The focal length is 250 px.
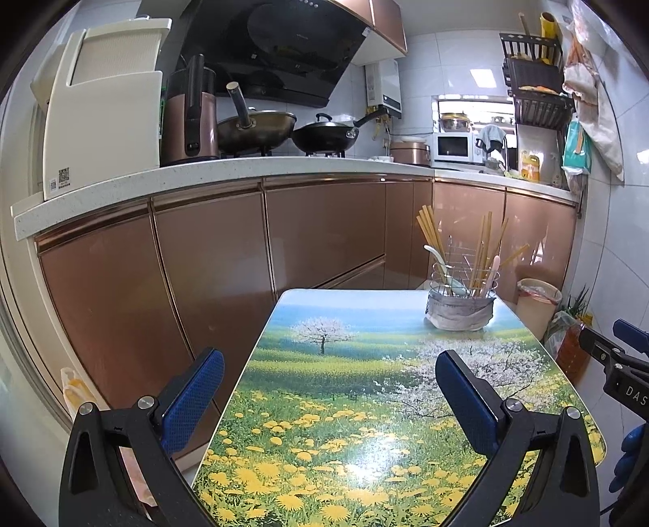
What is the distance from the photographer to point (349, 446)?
0.255 metres

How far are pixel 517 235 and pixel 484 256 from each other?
968 millimetres

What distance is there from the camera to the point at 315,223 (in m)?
0.691

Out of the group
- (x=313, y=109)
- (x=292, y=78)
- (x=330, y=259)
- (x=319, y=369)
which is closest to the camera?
(x=319, y=369)

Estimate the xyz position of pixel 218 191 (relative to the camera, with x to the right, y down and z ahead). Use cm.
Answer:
(-22.8, -17.4, 45.5)

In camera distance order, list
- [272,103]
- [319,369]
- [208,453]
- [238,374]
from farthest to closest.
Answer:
[272,103] → [238,374] → [319,369] → [208,453]

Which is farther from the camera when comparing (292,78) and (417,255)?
(417,255)

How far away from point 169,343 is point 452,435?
0.538 m

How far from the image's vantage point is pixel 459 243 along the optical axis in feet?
4.373

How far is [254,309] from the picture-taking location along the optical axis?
1.966ft

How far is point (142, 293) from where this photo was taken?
377 millimetres

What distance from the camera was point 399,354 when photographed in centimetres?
41.4

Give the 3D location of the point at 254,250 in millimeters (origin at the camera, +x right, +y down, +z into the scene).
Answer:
(-175, -59, 561)

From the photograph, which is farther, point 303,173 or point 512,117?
point 512,117

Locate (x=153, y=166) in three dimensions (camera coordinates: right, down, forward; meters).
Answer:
(-0.323, -0.201, 0.341)

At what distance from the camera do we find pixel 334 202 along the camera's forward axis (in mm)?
730

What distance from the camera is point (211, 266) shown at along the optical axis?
488mm

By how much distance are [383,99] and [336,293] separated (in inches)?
61.78

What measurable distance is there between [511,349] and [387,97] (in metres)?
1.818

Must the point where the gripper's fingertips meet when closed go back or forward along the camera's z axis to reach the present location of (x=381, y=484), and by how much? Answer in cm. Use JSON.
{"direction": "forward", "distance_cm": 7.2}

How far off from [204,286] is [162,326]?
5.02 inches

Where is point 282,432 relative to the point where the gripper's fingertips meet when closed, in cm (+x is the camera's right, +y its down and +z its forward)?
(-6.1, 16.9, 14.5)

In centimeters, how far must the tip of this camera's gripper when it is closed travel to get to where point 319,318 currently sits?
40.8

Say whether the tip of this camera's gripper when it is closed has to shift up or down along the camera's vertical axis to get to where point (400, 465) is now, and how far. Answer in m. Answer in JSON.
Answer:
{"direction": "down", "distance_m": 0.187}

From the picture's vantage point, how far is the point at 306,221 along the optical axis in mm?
662

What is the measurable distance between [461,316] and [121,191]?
0.663 metres

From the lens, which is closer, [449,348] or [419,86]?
[449,348]
